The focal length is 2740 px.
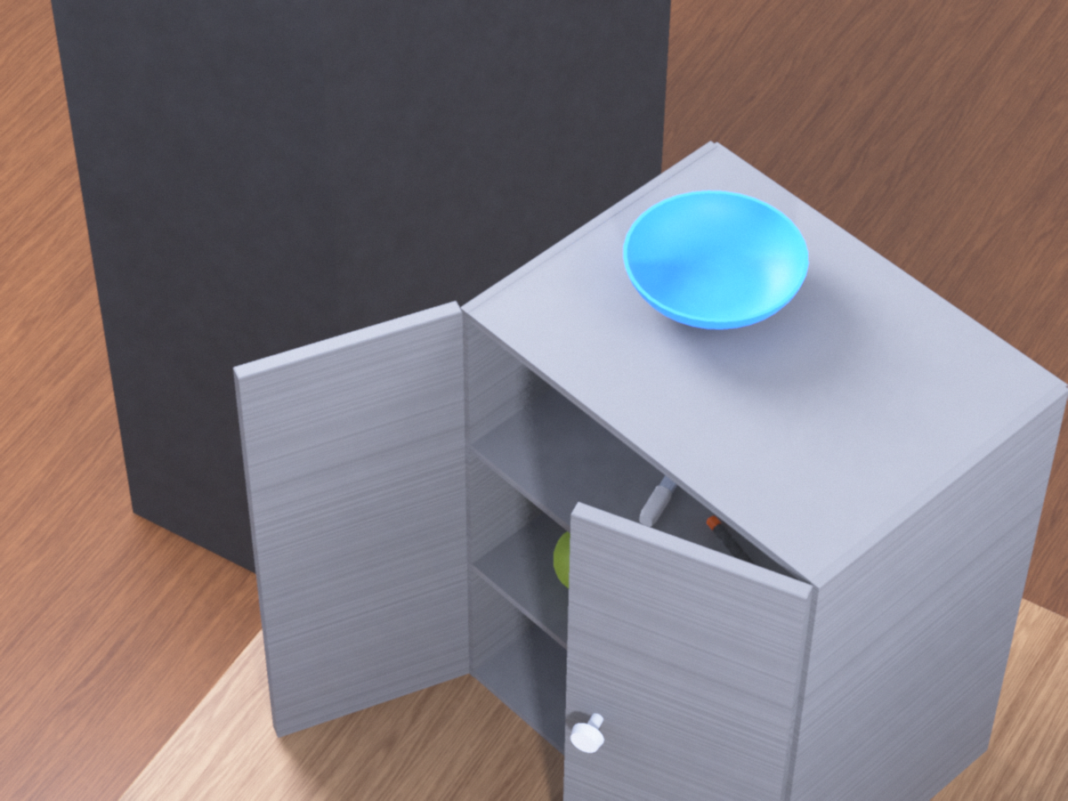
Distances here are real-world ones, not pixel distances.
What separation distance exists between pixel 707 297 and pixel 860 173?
7.024ft

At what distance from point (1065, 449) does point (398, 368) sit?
6.269ft

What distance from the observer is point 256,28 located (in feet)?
9.82

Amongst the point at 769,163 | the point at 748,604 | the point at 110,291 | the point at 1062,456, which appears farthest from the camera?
the point at 769,163

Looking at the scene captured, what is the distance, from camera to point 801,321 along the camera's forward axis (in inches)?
87.83

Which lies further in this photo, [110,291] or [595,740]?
[110,291]

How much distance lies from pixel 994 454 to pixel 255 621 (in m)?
1.77

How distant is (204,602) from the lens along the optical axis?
3752 mm

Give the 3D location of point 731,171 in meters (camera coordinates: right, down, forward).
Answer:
(0.169, -0.197, 2.350)

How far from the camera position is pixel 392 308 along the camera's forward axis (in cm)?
339.4

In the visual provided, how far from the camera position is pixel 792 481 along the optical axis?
6.945 ft

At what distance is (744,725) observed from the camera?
7.180 feet

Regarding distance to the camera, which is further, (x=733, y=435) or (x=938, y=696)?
(x=938, y=696)

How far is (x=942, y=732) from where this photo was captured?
243.6cm

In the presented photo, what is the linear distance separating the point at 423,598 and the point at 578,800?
24.7 cm

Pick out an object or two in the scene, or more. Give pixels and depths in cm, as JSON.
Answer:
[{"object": "bowl", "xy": [716, 259], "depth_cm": 227.2}]

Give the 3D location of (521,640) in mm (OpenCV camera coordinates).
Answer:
(-12, 230, 2626)

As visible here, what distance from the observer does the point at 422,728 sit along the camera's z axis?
8.421 ft
